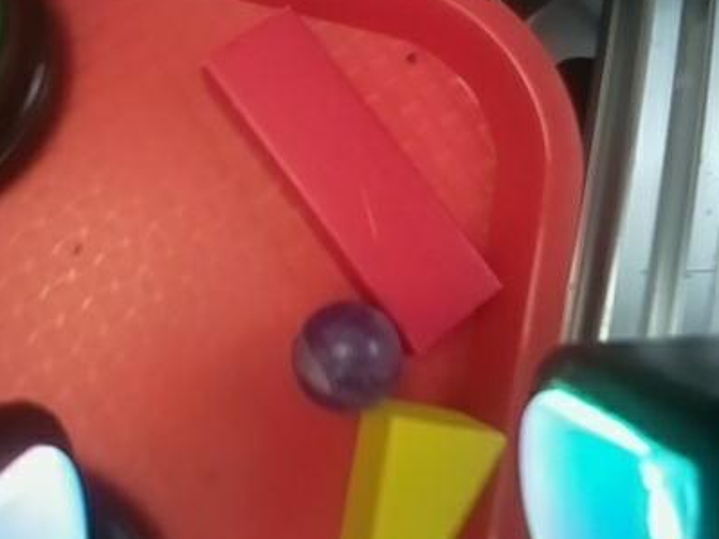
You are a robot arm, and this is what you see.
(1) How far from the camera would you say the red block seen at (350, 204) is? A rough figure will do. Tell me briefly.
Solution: Looks like 0.15 m.
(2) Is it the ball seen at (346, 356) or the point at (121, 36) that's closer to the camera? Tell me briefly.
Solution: Should be the ball seen at (346, 356).
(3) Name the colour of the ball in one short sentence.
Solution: The ball is dark purple.
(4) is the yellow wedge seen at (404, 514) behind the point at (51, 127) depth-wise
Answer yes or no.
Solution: no
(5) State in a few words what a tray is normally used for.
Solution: Holding or carrying items
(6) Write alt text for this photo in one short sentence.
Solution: A shiny ball lies between a long red block and a yellow wedge-shaped block in a red tray.
